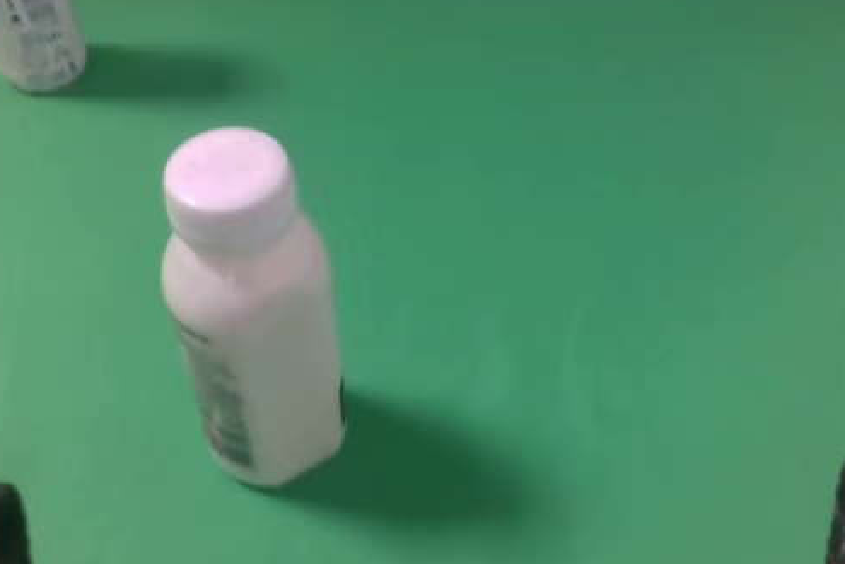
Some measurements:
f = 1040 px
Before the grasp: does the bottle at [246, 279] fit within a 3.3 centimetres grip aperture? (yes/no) No.
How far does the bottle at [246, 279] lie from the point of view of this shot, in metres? 0.313 metres.
